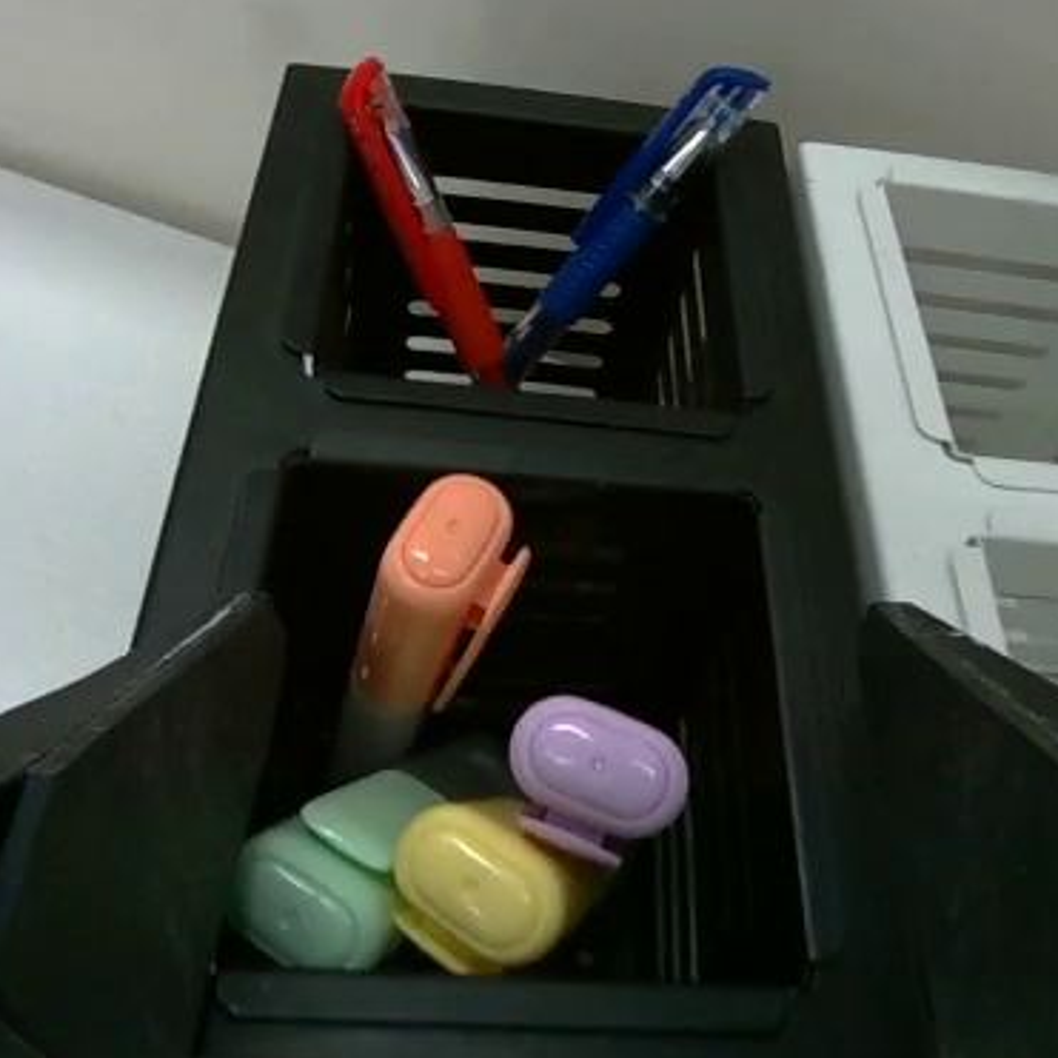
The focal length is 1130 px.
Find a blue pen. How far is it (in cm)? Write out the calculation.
Location: (725, 89)
Edge pixels: (505, 360), (745, 71)
Span in the image = √((745 − 505)² + (360 − 71)²) = 376 px
True span ≈ 8.0 cm
Depth = focal length × true span / span in the image = 1130 × 8.0 / 376 = 24.0 cm
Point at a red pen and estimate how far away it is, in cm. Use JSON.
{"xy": [429, 238], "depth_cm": 23.0}
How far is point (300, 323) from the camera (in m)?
0.192
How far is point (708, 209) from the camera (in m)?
0.231
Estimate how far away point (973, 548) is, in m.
0.183
